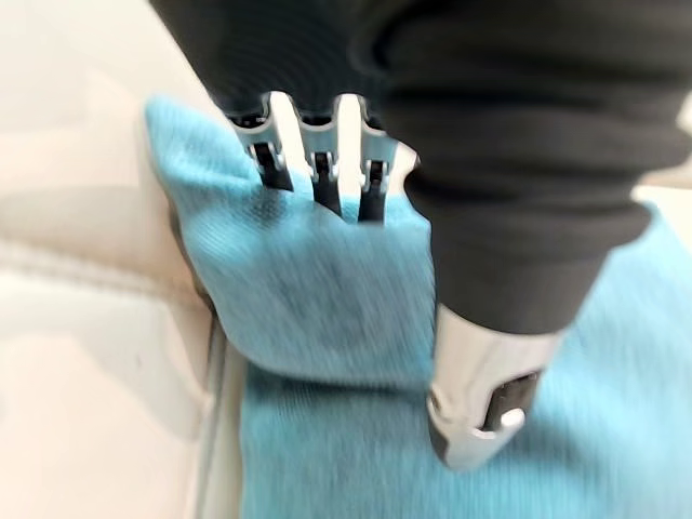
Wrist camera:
What distance is the spot at pixel (196, 438) from the camera at? Answer in m. Round it. -> 0.12 m
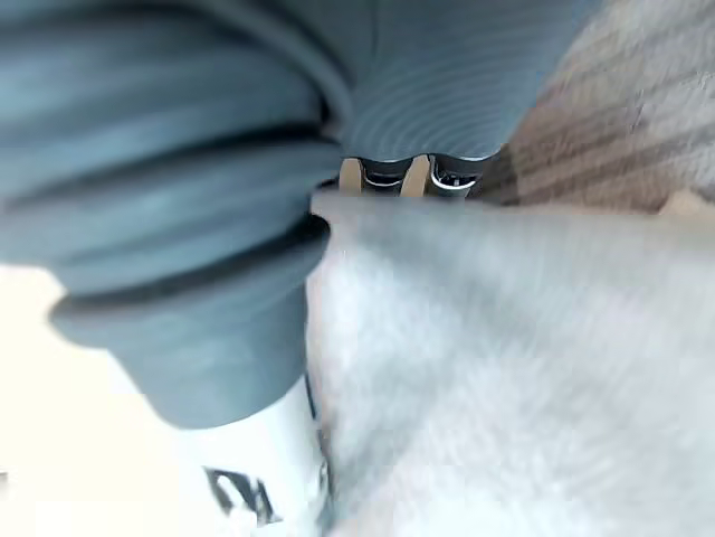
What distance is the spot at pixel (187, 365) from the camera at? Answer in m. Round it. -> 0.08 m
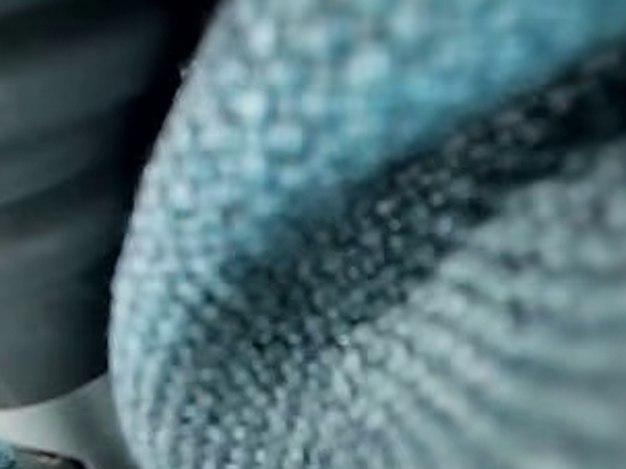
What distance is the spot at pixel (63, 191) from the camera at? Answer in m. Round it. -> 0.06 m
